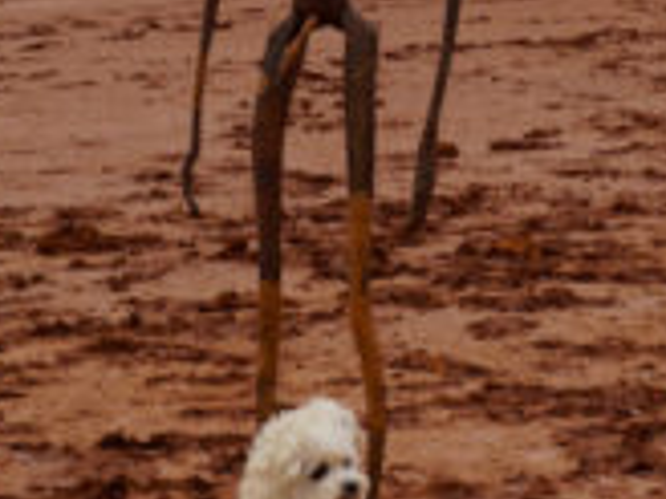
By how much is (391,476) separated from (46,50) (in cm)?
1317

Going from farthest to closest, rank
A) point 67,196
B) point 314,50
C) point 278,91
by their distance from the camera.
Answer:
1. point 314,50
2. point 67,196
3. point 278,91

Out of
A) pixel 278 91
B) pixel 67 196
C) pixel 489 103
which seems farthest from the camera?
pixel 489 103

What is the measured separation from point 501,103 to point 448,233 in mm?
5033

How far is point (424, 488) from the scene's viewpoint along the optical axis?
6.46 m

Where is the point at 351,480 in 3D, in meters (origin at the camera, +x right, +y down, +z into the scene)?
(0.04, 0.52, 4.83)

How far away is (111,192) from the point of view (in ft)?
40.6

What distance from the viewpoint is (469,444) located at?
22.8 feet

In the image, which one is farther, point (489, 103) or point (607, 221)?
point (489, 103)

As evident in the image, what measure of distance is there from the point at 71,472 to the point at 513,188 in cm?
569

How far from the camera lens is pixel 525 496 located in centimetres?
633

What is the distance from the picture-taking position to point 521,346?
8.25m

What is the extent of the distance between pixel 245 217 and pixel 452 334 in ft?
10.3

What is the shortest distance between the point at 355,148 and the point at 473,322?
12.0 feet

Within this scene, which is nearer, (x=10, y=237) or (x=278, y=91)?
(x=278, y=91)

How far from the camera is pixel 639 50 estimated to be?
18168mm

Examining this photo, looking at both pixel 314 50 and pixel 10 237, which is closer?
pixel 10 237

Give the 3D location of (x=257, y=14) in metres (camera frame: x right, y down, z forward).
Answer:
(-0.79, -2.48, 22.28)

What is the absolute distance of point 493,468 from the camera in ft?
21.8

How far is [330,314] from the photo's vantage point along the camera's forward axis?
9.08m

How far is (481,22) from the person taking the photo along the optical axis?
20.5 m

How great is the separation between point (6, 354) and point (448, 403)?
76.0 inches

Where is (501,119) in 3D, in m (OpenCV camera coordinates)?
(1.19, -0.92, 14.91)
